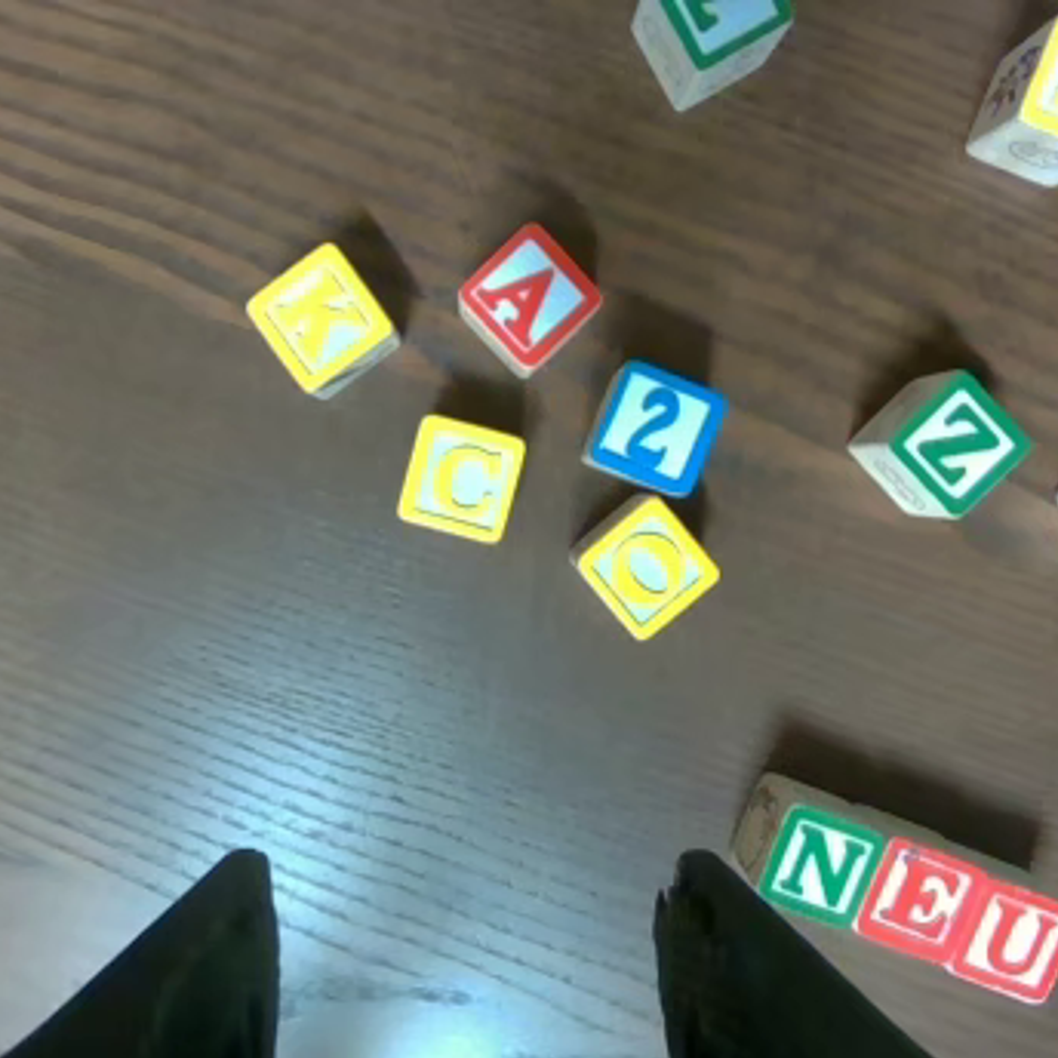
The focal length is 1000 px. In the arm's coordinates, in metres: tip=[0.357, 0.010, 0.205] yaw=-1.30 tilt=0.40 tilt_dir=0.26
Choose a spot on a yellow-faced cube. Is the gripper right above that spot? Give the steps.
Yellow-faced cube: at (647, 567)
Where the gripper would land: (452, 627)
Error right in the image ≈ 0.053 m
Error up in the image ≈ 0.022 m
Image right, in the arm's axes = (cos(yaw), sin(yaw)) = (cos(-1.30), sin(-1.30)) = (0.267, -0.964)
Image up, in the arm's axes = (-sin(yaw), cos(yaw)) = (0.964, 0.267)
Move = error right × image right + error up × image up = 0.053 × (0.267, -0.964) + 0.022 × (0.964, 0.267) = (0.035, -0.045) m
New position = tip + move = (0.357, 0.010) + (0.035, -0.045) = (0.392, -0.035) m
Distance to move = √(0.035² + (-0.045)²) = 0.057 m
Lined up (within 0.02 m)? 0.057 ≥ 0.02, so no
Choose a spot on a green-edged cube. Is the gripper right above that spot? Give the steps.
Green-edged cube: at (687, 50)
Where the gripper would land: (452, 627)
Error right in the image ≈ 0.061 m
Error up in the image ≈ 0.160 m
Image right, in the arm's axes = (cos(yaw), sin(yaw)) = (cos(-1.30), sin(-1.30)) = (0.267, -0.964)
Image up, in the arm's axes = (-sin(yaw), cos(yaw)) = (0.964, 0.267)
Move = error right × image right + error up × image up = 0.061 × (0.267, -0.964) + 0.160 × (0.964, 0.267) = (0.171, -0.016) m
New position = tip + move = (0.357, 0.010) + (0.171, -0.016) = (0.528, -0.006) m
Distance to move = √(0.171² + (-0.016)²) = 0.172 m
Lined up (within 0.02 m)? 0.172 ≥ 0.02, so no
